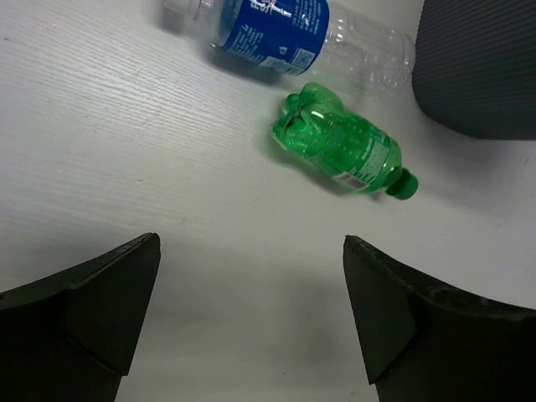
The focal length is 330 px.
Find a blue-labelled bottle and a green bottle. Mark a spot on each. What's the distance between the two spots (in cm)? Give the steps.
Blue-labelled bottle: at (316, 41), depth ≈ 24.4 cm
Green bottle: at (316, 130), depth ≈ 26.7 cm
Difference across the image ≈ 6.2 cm
Depth difference = 26.7 − 24.4 = 2.3 cm
Total distance = √(difference across the image² + depth difference²) = √(6.2² + 2.3²) = 6.6 cm
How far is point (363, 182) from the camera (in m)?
0.297
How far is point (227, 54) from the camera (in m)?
0.278
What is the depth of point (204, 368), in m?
0.306
